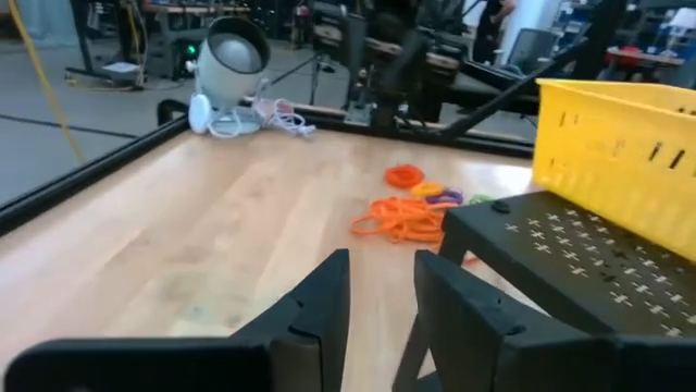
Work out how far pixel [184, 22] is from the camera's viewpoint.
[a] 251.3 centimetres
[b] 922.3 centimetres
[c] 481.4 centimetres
c
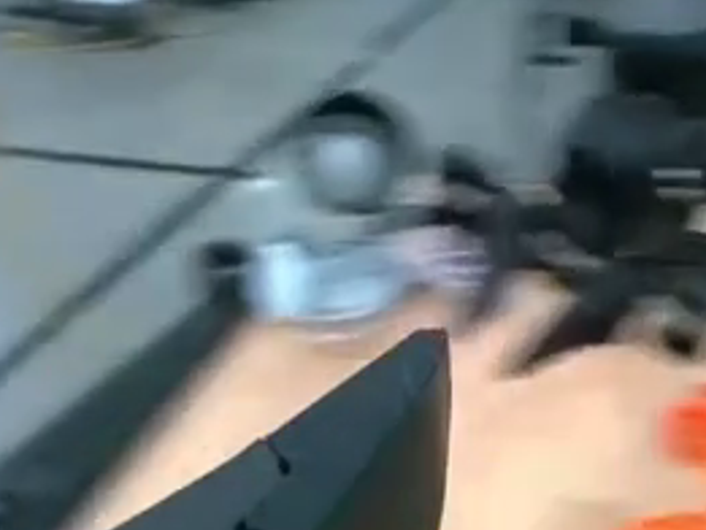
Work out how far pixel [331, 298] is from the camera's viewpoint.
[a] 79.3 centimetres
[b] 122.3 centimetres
a
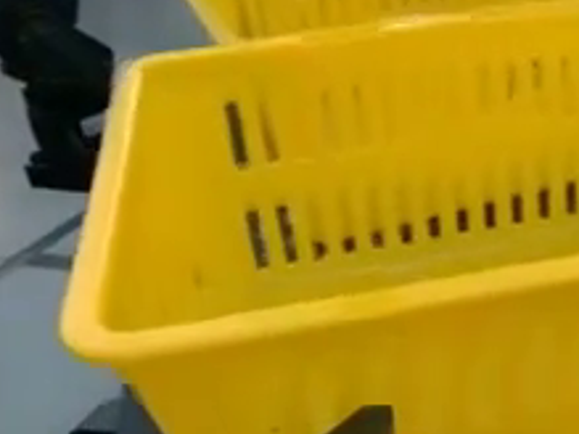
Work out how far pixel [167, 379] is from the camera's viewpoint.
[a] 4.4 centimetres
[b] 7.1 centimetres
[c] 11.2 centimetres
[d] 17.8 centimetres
c
